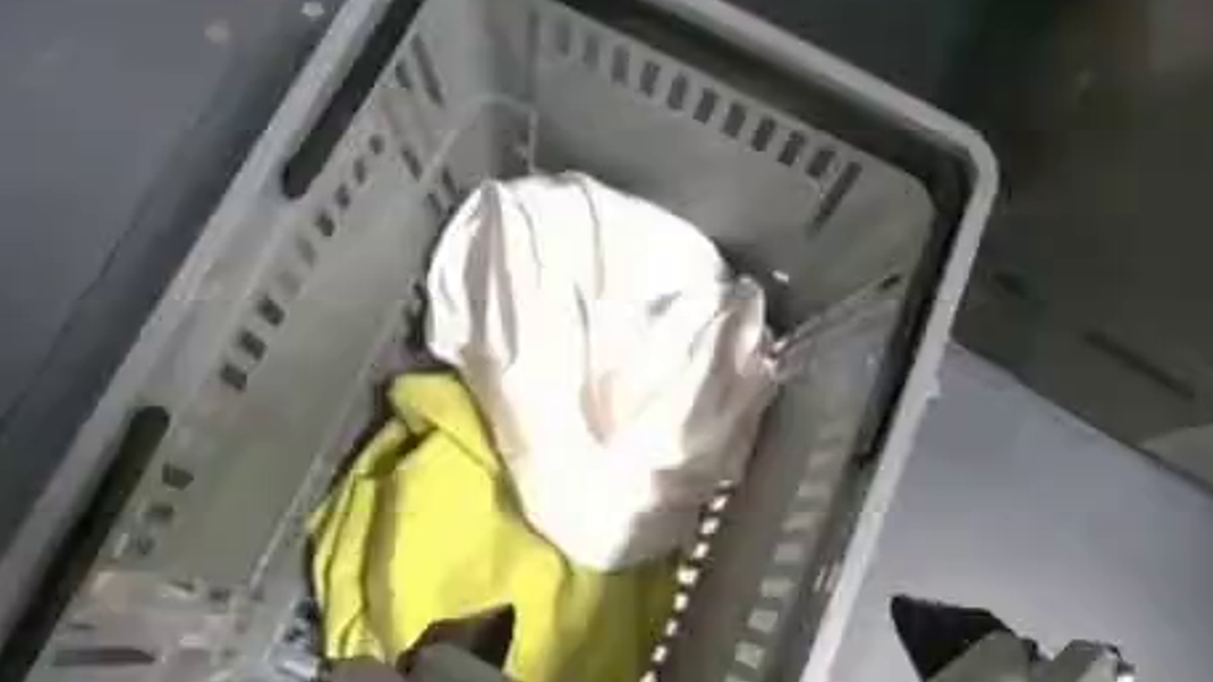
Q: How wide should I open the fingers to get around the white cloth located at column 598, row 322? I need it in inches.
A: 8.7 inches
